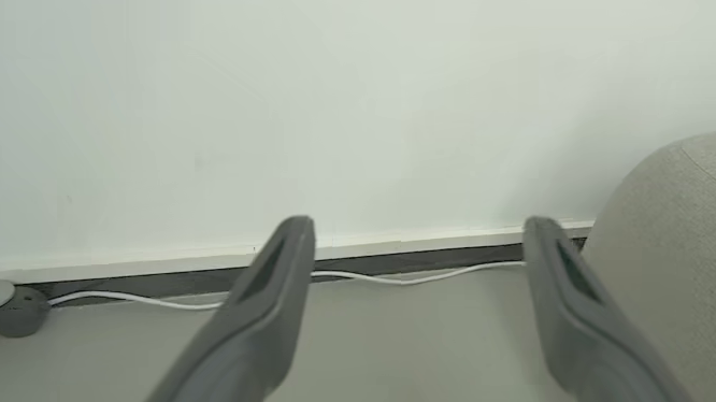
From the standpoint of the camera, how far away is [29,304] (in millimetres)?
580

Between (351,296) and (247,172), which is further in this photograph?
(351,296)

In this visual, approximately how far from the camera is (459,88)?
0.592 meters

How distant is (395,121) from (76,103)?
12.45 inches

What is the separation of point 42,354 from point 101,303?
0.267 feet

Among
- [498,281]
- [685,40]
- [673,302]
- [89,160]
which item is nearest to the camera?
[673,302]

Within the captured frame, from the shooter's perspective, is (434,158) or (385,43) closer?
(385,43)

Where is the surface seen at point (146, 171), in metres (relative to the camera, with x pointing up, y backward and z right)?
(0.030, -0.562, -0.218)

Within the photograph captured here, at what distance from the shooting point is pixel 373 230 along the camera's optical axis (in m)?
0.692

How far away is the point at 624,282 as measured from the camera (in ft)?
1.772

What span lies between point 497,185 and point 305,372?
0.341 metres

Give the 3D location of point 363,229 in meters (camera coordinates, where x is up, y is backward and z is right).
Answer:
(-0.038, -0.685, 0.009)

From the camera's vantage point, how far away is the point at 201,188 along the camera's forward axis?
59.1 centimetres

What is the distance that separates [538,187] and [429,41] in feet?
0.936

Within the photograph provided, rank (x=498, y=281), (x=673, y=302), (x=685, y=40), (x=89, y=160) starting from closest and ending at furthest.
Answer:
(x=673, y=302)
(x=89, y=160)
(x=685, y=40)
(x=498, y=281)

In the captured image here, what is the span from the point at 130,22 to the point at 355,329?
0.410m

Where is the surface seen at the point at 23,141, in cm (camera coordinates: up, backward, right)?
(5.6, -51.0, -31.2)

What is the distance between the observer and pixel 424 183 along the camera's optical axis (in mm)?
665

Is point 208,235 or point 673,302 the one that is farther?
point 208,235

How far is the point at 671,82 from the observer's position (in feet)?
2.155

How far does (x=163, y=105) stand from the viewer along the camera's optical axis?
20.57 inches

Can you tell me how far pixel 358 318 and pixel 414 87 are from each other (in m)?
0.293

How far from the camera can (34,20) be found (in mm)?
450
